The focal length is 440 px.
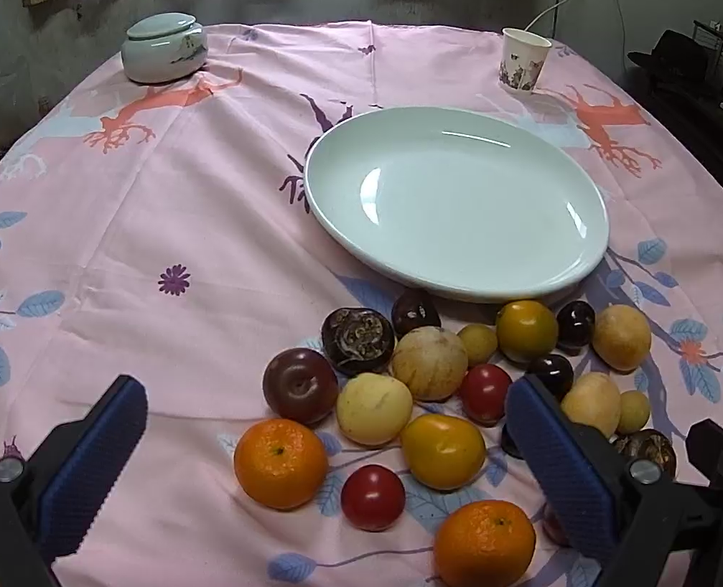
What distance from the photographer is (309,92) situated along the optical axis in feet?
1.659

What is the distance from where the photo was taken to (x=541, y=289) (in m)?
0.261

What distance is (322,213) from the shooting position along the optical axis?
0.314 m

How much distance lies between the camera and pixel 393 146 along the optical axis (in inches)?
15.90

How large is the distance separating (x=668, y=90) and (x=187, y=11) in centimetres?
147.6

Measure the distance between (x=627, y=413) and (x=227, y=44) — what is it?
754 millimetres

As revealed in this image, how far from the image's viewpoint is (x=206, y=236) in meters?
0.326

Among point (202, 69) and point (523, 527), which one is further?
point (202, 69)

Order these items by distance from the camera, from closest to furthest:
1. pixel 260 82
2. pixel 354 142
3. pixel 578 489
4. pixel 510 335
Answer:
pixel 578 489 → pixel 510 335 → pixel 354 142 → pixel 260 82

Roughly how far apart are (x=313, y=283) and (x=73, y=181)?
0.925 ft

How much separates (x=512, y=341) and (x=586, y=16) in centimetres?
134.5

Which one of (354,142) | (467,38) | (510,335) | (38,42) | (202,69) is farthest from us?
(38,42)

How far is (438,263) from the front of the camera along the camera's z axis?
0.312 meters

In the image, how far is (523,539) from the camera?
0.521ft

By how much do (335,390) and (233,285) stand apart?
0.118 metres

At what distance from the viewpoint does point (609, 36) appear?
109.1cm

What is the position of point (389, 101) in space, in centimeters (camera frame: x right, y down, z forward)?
(3.7, -23.3, 50.4)

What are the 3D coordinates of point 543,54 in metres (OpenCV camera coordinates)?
(0.253, -0.313, 0.495)

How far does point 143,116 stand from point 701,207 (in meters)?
0.668

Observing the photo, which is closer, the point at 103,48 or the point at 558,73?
the point at 558,73

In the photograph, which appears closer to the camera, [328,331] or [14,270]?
[328,331]

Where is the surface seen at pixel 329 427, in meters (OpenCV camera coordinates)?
(-0.016, 0.072, 0.230)

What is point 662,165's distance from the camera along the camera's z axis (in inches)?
17.05
